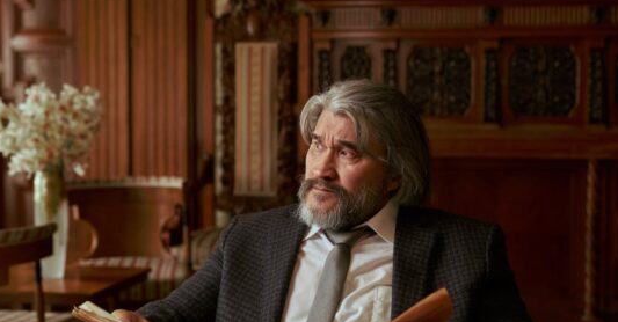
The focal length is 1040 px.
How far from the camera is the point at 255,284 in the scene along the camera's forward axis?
220 cm

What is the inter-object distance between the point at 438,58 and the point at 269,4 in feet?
3.23

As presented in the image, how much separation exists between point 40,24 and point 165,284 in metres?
2.11

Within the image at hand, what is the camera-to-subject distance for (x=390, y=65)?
18.0 ft

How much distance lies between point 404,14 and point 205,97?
125cm

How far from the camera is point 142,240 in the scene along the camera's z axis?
5209mm

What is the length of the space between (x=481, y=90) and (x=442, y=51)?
0.29 meters

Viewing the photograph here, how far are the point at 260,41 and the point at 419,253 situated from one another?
373cm

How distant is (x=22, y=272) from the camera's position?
4.18m

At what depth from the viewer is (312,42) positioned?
5682 mm

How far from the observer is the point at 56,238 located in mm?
4047

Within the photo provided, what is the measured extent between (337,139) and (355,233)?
205 mm

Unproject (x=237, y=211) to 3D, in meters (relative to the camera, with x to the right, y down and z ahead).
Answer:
(-0.40, 0.28, 5.81)

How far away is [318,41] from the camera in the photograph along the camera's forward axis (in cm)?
556

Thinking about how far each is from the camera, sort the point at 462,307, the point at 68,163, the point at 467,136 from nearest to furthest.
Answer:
the point at 462,307, the point at 68,163, the point at 467,136

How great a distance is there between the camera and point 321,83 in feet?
18.2

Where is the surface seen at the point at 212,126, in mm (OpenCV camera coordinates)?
(-545, -194, 5899)

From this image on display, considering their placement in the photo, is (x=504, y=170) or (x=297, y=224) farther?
(x=504, y=170)

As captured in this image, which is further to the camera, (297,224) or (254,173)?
(254,173)

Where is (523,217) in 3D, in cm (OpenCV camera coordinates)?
(113, 30, 550)

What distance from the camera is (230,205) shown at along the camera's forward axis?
5835 millimetres

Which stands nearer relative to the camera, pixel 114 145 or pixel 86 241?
pixel 86 241

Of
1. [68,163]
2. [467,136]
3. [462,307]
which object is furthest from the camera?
[467,136]
